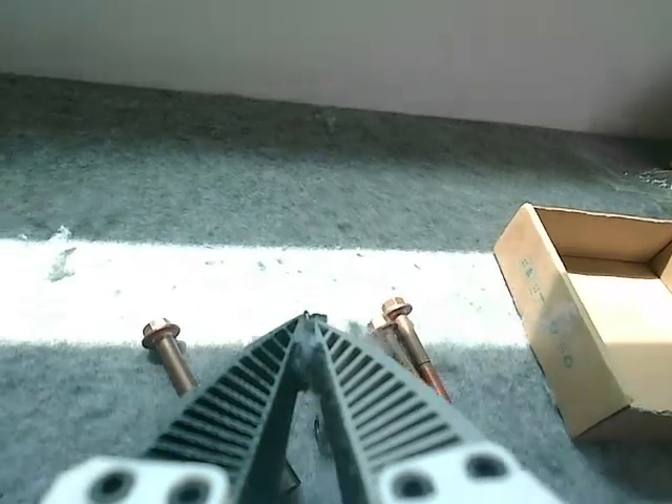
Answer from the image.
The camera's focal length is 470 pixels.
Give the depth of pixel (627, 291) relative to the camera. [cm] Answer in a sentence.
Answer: In this image, the depth of pixel (627, 291) is roughly 36.6 cm.
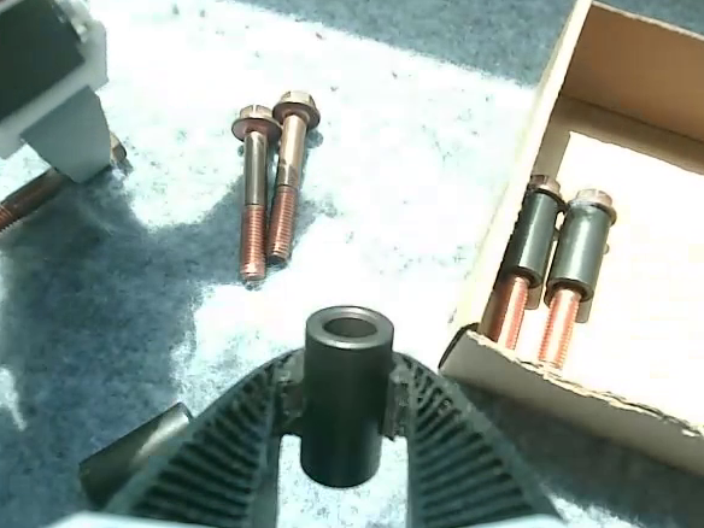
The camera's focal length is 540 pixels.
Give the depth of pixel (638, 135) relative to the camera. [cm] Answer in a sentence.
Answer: In this image, the depth of pixel (638, 135) is roughly 24.5 cm.
